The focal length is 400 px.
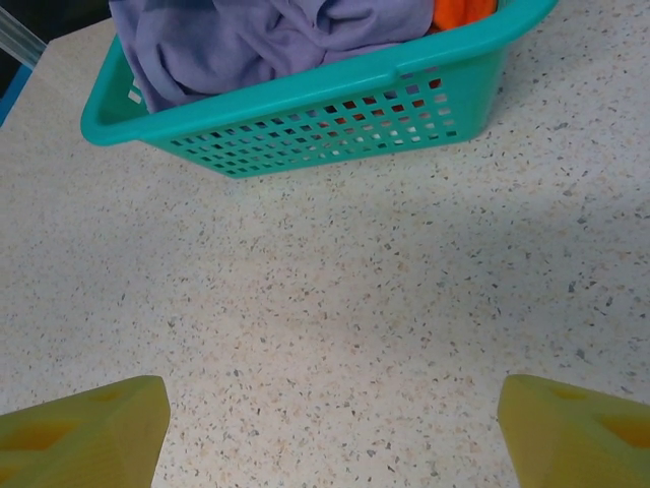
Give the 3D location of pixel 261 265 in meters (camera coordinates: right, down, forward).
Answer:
(-0.045, 0.012, 0.275)

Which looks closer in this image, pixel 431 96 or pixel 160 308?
pixel 431 96

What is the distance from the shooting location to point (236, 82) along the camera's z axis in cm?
25.6

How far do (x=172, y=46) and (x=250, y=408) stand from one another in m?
0.220

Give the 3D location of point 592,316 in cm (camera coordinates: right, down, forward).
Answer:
(12.4, 3.2, 18.3)

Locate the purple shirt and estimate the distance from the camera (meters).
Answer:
[263, 37], 0.250 meters

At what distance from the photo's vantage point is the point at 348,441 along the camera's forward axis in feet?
0.675

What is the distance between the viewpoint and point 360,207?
10.27 inches

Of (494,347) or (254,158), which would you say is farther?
(254,158)

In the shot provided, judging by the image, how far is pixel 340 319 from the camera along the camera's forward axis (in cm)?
23.5

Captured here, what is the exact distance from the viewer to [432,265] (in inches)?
8.86

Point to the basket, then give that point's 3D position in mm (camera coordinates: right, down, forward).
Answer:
(335,124), at (5, -68, 219)

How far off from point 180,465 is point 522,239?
239 millimetres

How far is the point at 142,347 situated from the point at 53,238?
198 mm

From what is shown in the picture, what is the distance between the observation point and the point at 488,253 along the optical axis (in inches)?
8.46

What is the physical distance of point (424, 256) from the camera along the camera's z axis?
229 mm

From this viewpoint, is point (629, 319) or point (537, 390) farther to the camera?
point (629, 319)

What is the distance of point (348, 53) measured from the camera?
0.233 m

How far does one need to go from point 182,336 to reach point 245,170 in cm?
12.7
